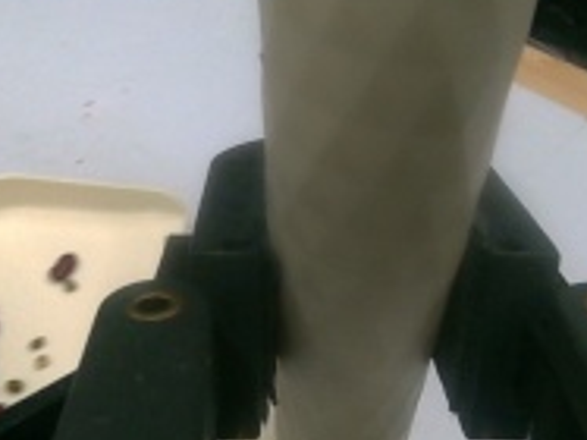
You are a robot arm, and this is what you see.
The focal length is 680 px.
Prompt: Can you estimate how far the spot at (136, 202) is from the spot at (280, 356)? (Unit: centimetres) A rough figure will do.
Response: ~23 centimetres.

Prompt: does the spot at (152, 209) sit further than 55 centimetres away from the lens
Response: No.

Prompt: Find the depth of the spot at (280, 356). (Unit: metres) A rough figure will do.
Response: ~0.09 metres.

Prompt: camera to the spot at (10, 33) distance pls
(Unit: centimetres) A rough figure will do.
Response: ~43 centimetres.

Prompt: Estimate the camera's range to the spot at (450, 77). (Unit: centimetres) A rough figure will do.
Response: ~6 centimetres.

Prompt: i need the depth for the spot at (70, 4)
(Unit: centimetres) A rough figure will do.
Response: ~47 centimetres.

